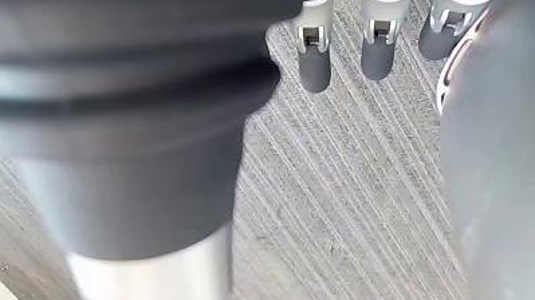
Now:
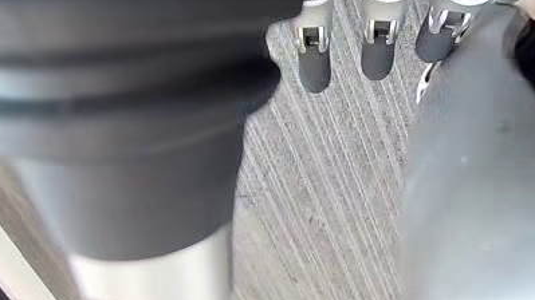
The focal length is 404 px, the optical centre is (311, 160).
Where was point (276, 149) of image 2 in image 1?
[285, 185]
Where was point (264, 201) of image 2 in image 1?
[282, 239]
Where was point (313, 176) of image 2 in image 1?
[325, 206]
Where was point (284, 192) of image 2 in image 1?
[301, 227]
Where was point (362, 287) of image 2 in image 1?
out of view
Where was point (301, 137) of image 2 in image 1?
[306, 170]
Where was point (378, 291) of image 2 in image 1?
out of view
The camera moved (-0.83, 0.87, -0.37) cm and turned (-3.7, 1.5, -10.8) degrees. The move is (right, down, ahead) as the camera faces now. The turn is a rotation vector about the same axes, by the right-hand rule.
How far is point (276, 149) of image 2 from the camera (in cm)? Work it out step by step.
In image 1: (285, 185)
Lens distortion: small
Without the rotation = (285, 185) rotated by (3.7, -1.5, 10.8) degrees = (273, 153)
Disparity in y = 153 - 149 = 4 px, too small to triangulate
Depth: about 74.4 cm
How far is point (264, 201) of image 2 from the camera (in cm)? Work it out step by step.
In image 1: (282, 239)
Lens distortion: small
Without the rotation = (282, 239) rotated by (3.7, -1.5, 10.8) degrees = (260, 205)
Disparity in x = 260 - 264 = -4 px, too small to triangulate
Depth: about 81.5 cm
